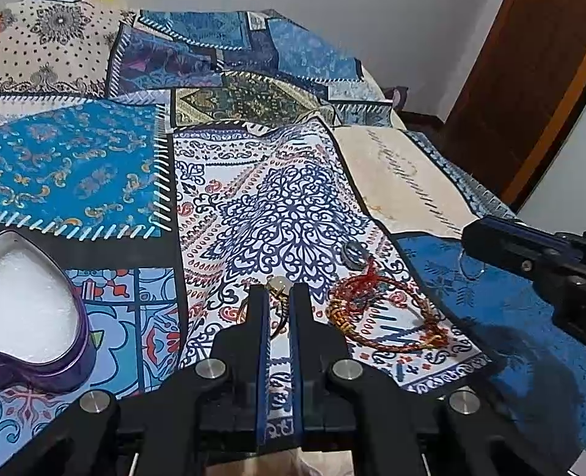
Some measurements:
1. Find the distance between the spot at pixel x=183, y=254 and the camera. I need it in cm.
Around 26.4 centimeters.
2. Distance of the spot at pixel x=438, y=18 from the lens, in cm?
Estimated at 166.3 centimeters.
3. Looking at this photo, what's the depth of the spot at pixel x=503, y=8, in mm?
About 1593 millimeters.
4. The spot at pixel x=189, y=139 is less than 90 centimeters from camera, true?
yes
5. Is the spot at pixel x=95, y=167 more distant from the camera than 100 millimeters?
yes
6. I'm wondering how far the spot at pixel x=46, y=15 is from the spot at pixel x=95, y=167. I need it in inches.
Close to 15.9 inches.
